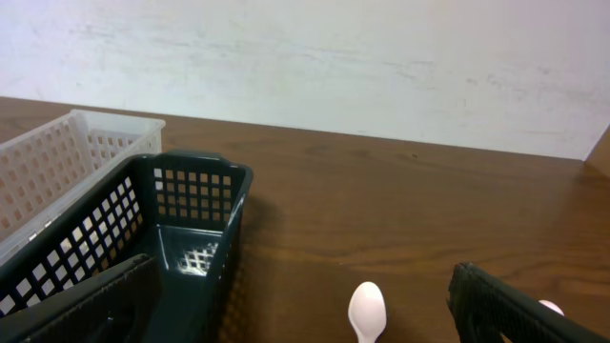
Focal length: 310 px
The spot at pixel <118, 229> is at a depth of 11.7 inches.
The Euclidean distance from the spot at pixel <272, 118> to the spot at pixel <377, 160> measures 8.8 inches.
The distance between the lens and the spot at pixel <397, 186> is 18.5 inches.
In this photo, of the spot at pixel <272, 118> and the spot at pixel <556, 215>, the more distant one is the spot at pixel <272, 118>.
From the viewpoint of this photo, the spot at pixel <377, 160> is 21.1 inches away.
